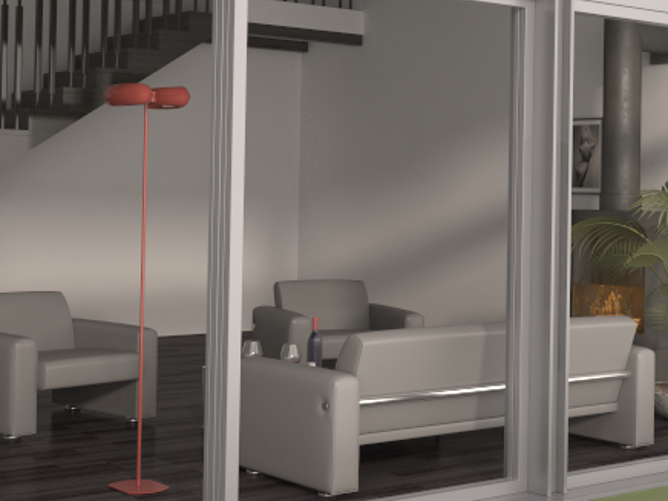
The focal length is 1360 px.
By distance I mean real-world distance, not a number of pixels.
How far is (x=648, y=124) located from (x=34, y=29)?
209 inches

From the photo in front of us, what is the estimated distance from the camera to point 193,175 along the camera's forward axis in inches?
497

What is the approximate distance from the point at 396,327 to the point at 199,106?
14.1ft

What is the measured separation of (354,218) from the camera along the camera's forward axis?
41.2 ft

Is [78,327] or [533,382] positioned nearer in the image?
[533,382]

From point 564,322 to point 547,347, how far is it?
5.6 inches

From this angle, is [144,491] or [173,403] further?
[173,403]

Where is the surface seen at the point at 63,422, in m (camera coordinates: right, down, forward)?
(-1.52, 0.97, 7.91)

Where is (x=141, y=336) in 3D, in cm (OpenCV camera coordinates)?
(-85, 38, 616)

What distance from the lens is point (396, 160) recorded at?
39.5 ft

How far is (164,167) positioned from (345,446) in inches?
271

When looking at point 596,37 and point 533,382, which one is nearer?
point 533,382

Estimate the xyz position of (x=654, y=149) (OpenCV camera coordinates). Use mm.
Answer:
(2310, -725, 9614)

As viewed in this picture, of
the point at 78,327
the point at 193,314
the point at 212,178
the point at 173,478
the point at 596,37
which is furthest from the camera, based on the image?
the point at 193,314

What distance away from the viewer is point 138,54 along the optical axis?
11133 millimetres

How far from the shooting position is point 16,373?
7269 millimetres

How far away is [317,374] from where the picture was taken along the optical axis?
19.7 ft

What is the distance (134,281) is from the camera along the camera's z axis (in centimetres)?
1232

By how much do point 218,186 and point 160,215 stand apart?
7.47 m

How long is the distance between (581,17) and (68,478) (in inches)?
222

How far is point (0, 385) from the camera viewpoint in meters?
7.33

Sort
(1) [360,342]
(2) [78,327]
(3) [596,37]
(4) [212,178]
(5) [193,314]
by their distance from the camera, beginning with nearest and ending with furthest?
(4) [212,178] < (1) [360,342] < (2) [78,327] < (3) [596,37] < (5) [193,314]

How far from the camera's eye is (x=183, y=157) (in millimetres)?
12544
